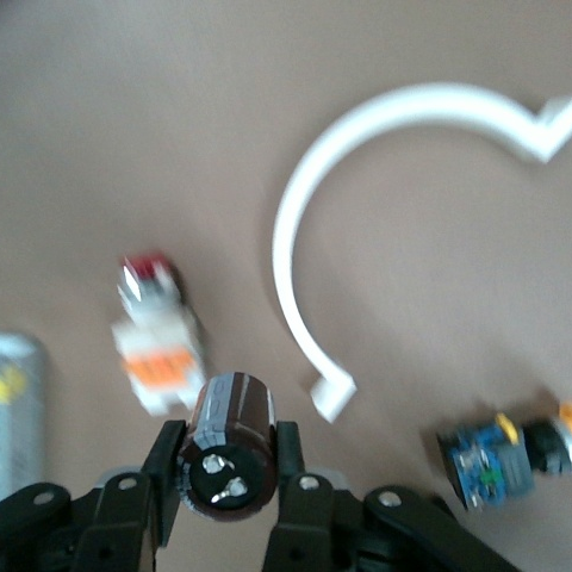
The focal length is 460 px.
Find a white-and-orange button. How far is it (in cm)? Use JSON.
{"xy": [156, 336], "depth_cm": 23.1}
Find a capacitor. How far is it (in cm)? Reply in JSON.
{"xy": [229, 439], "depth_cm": 12.9}
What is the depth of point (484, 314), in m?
0.256
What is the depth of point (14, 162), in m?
0.247
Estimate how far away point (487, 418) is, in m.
0.267
